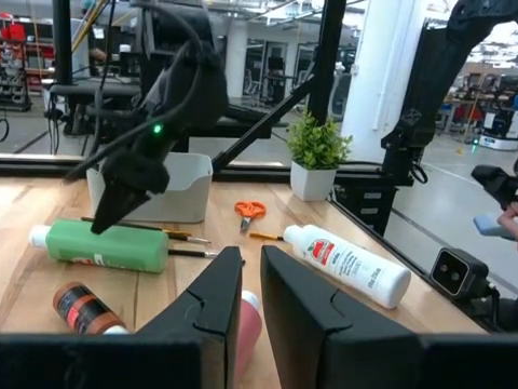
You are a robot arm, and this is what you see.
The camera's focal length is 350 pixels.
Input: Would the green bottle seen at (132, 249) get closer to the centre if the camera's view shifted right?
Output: no
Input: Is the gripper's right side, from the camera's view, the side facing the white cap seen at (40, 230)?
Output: no
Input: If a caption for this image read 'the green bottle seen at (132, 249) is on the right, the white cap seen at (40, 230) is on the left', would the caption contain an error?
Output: no
